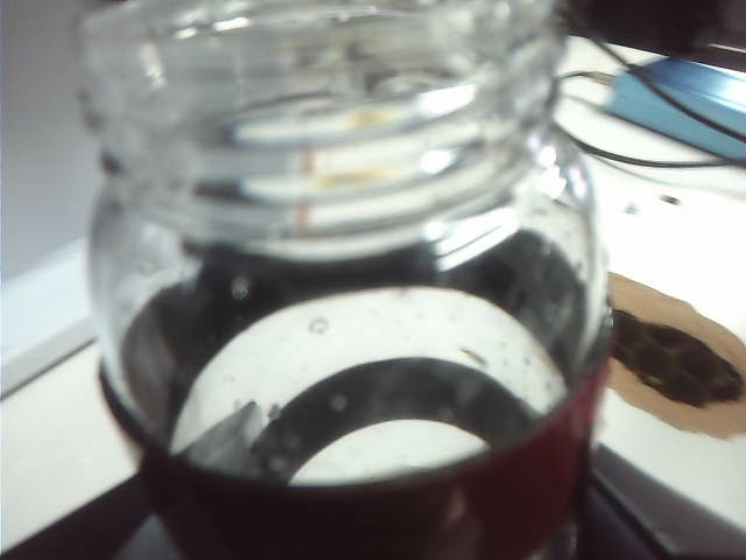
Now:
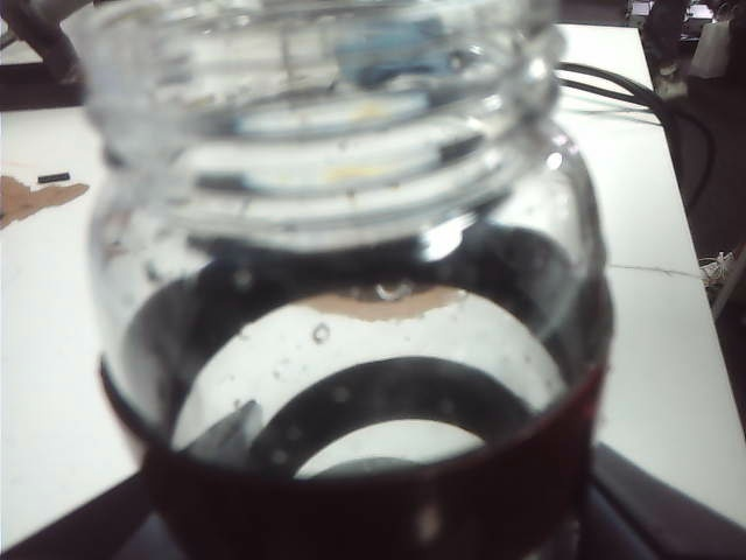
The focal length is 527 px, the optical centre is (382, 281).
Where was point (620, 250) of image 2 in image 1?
out of view
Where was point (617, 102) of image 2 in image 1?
out of view
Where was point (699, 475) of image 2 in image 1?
out of view
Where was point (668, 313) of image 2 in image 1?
out of view
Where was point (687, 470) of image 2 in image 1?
out of view
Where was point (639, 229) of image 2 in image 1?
out of view
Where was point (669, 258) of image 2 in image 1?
out of view
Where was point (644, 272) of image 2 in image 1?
out of view
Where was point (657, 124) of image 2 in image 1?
out of view
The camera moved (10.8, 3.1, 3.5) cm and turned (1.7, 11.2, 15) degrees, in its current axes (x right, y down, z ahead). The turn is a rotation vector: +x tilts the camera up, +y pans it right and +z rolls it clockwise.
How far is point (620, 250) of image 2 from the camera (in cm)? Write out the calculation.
Same point in image 1: out of view, so can't triangulate
Depth by eye ≈ 26.0 cm
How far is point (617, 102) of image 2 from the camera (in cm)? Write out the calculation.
Same point in image 1: out of view, so can't triangulate
Depth by eye ≈ 39.9 cm
